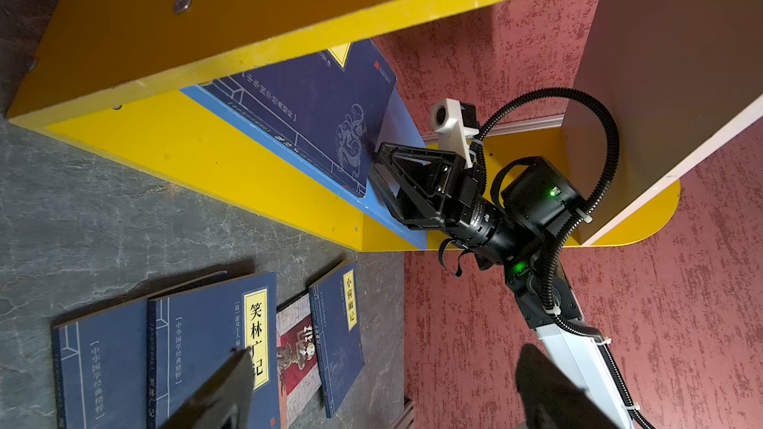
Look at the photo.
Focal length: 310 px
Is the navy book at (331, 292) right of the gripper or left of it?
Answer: left
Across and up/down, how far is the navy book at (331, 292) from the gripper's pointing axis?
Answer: 8.1cm left and 27.7cm down
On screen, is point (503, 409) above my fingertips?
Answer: no
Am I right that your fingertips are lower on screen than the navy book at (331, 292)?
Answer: yes
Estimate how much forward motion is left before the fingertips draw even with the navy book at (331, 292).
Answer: roughly 31.3cm
